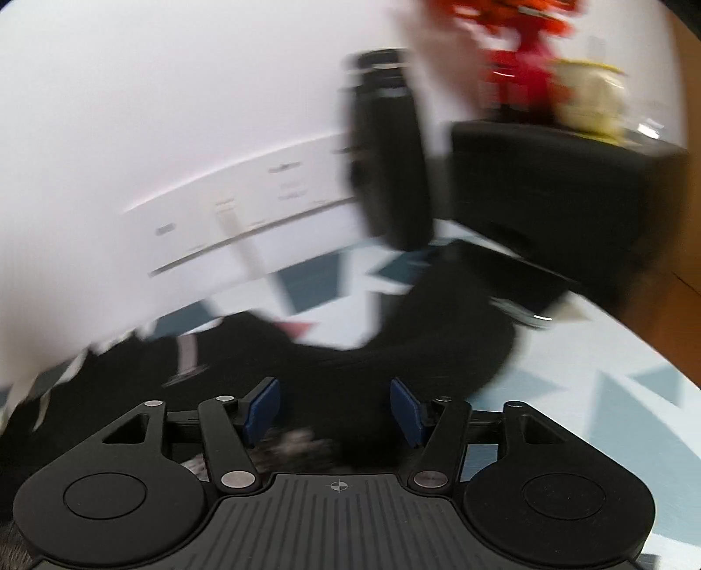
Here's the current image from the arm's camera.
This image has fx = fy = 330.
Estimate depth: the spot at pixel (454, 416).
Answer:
Roughly 0.083 m
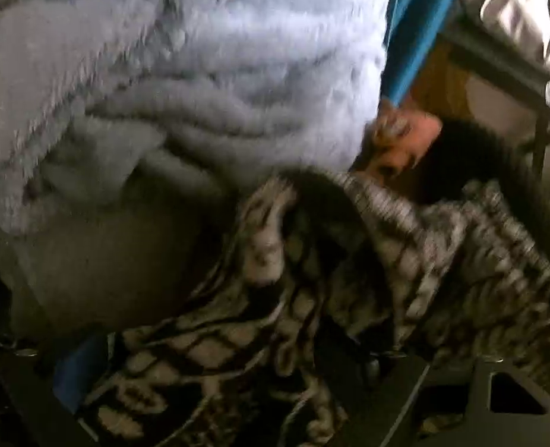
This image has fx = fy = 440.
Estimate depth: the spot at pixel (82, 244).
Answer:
Roughly 0.194 m
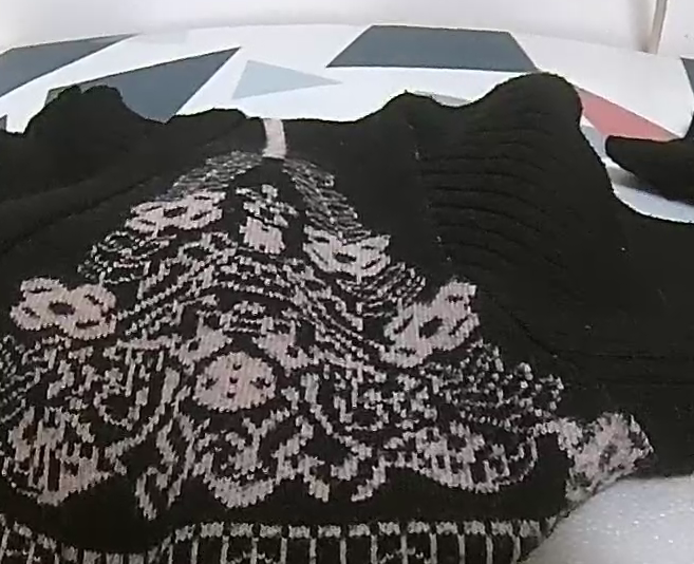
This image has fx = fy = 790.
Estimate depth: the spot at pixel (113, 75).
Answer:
Roughly 0.428 m
